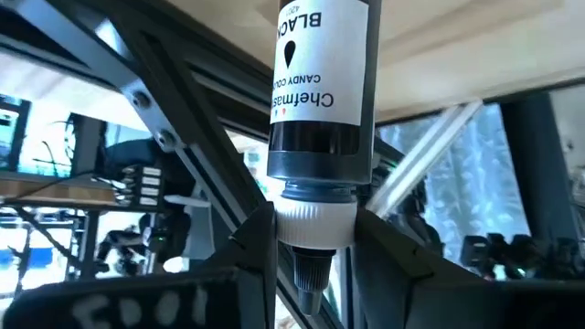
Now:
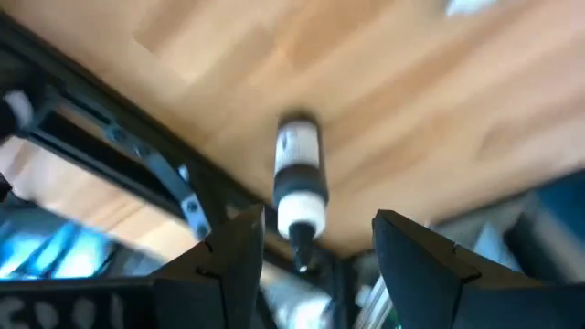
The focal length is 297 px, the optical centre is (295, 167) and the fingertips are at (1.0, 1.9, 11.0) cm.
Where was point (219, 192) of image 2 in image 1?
[179, 59]
